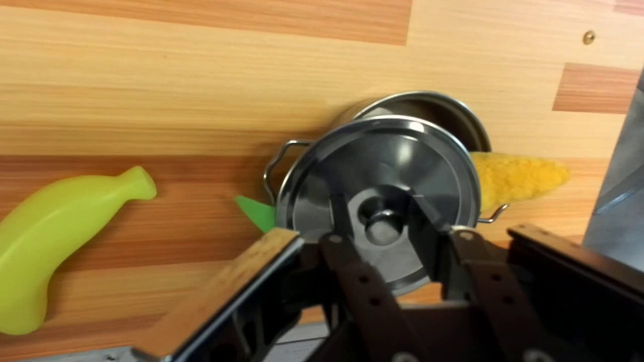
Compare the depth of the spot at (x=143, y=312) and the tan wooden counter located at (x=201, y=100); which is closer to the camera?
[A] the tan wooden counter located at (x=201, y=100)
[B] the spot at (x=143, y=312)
A

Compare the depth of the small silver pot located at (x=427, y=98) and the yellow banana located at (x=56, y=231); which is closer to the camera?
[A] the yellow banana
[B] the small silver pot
A

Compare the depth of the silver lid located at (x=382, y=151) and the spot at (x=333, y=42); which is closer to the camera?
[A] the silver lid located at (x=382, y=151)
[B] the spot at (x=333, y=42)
A

